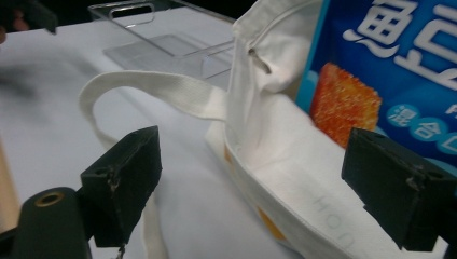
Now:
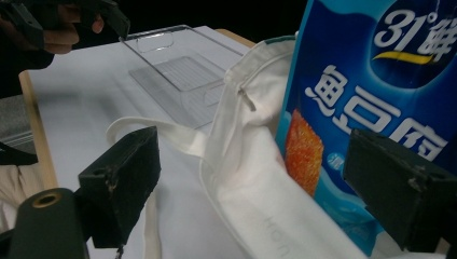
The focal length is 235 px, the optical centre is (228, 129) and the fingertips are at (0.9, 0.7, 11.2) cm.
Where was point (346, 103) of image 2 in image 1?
[418, 33]
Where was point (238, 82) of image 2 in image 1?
[248, 40]
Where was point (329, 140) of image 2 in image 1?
[390, 89]
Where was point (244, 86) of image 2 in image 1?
[254, 46]
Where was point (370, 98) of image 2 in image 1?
out of view
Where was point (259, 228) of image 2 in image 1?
[308, 212]
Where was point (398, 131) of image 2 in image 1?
out of view
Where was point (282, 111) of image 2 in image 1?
[305, 72]
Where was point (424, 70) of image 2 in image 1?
out of view
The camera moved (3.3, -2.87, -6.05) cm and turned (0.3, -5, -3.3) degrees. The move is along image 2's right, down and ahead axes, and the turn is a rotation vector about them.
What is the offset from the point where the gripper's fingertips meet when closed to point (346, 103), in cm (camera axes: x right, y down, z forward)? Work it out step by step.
In image 1: (418, 33)
Lens distortion: small
Corrected for the turn = (418, 33) rotated by (-0.3, 5, 3.3) degrees = (460, 39)
Parallax in x = 460 - 346 = 114 px
Pixels from centre = 460 - 228 = 232 px
Depth = (focal length * move right - pixels from centre * move ahead) / parallax = (235 * 3.3 - 232 * (-6.05)) / 114 = (775.5 - (-1403.6)) / 114 = 2179.1 / 114 = 19.1 cm
Right of the camera = (x - centre x) * depth / focal length = (346 - 228) * 19.1 / 235 = 9.6 cm
Down from the camera = (y - centre y) * depth / focal length = (103 - 129) * 19.1 / 235 = -2.1 cm
From the fingertips = (right, down, depth) - fingertips = (9.6, -2.1, 19.1) - (0.9, 0.7, 11.2) = (8.7, -2.8, 7.9) cm
Is that point where the fingertips would close? no
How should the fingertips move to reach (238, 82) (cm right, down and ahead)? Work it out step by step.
In image 1: (248, 40)
Lens distortion: small
Corrected for the turn = (248, 40) rotated by (-0.3, 5, 3.3) degrees = (274, 42)
Parallax in y = 42 - 82 = -40 px
Pixels from centre = 42 - 129 = -87 px
Depth = (focal length * move down - pixels from centre * move ahead) / parallax = (235 * (-2.87) - (-87) * (-6.05)) / (-40) = (-674.45 - 526.35) / (-40) = -1200.8 / (-40) = 30.0 cm
Right of the camera = (x - centre x) * depth / focal length = (238 - 228) * 30.0 / 235 = 1.3 cm
Down from the camera = (y - centre y) * depth / focal length = (82 - 129) * 30.0 / 235 = -6.0 cm
From the fingertips = (right, down, depth) - fingertips = (1.3, -6.0, 30.0) - (0.9, 0.7, 11.2) = (0.4, -6.7, 18.8) cm
Is that point where the fingertips would close? no
